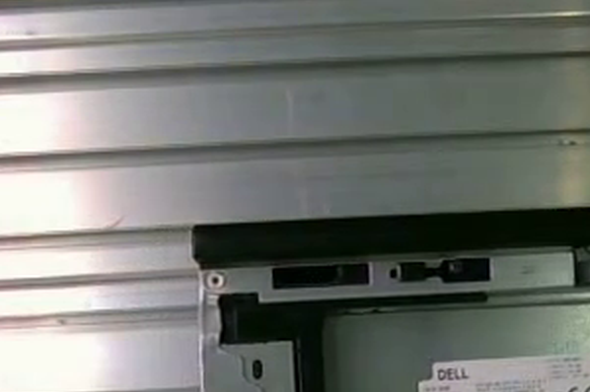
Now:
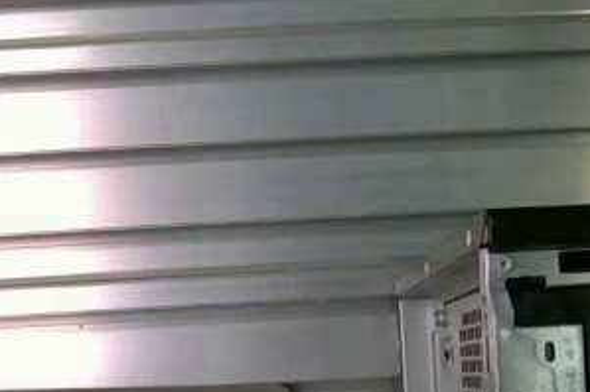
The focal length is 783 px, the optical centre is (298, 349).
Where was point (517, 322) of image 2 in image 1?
[224, 339]
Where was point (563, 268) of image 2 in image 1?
[276, 284]
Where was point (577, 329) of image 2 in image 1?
[287, 347]
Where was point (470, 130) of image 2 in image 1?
[311, 139]
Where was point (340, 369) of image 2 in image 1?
[177, 379]
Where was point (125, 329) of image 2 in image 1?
out of view
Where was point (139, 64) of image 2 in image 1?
out of view
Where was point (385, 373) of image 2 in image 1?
hidden
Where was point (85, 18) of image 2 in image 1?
out of view
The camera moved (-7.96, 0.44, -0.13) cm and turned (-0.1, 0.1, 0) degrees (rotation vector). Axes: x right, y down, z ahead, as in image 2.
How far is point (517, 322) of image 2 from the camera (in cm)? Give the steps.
Match in image 1: (224, 339)
Lens distortion: small
Corrected for the turn = (224, 339) rotated by (0.1, -0.1, 0) degrees = (223, 338)
Shift in x = 223 - 517 = -294 px
Pixels from centre = 223 - 298 = -75 px
Depth = (focal length * move right - pixels from centre * move ahead) / shift = (783 * (-7.96) - (-75) * (-0.13)) / (-294) = (-6232.68 - 9.75) / (-294) = -6242.43 / (-294) = 21.2 cm
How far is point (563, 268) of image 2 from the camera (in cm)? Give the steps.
Match in image 1: (276, 284)
Lens distortion: small
Corrected for the turn = (276, 284) rotated by (0.1, -0.1, 0) degrees = (275, 283)
Shift in x = 275 - 563 = -288 px
Pixels from centre = 275 - 298 = -23 px
Depth = (focal length * move right - pixels from centre * move ahead) / shift = (783 * (-7.96) - (-23) * (-0.13)) / (-288) = (-6232.68 - 2.99) / (-288) = -6235.67 / (-288) = 21.7 cm
